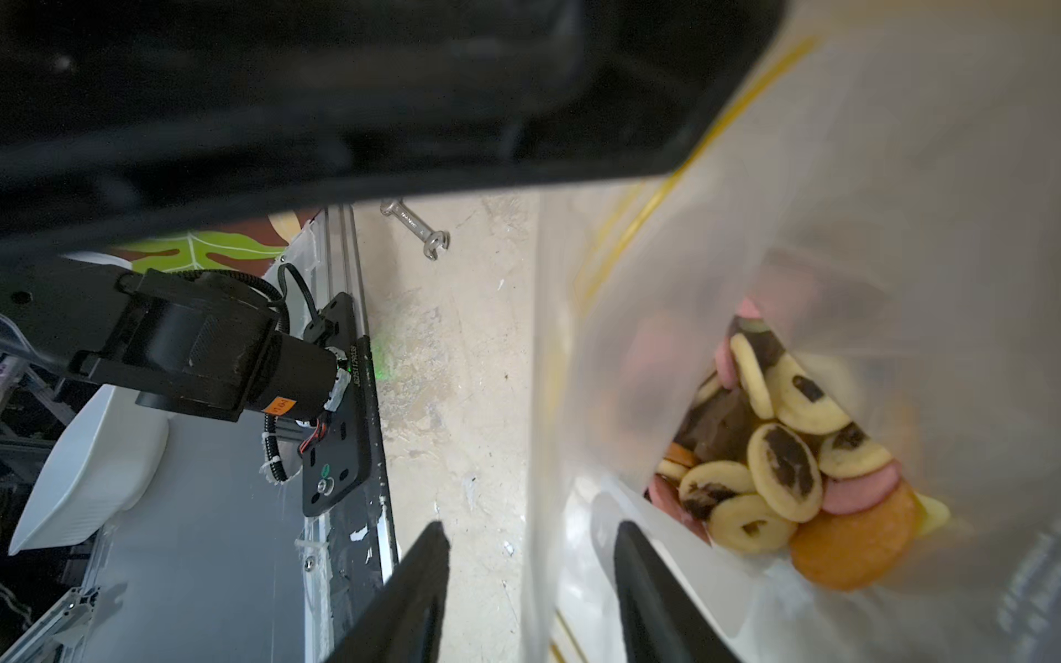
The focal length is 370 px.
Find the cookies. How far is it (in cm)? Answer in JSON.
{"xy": [787, 459], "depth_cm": 12.6}
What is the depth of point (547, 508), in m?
0.20
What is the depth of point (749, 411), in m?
0.14
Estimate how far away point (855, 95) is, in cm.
19.1
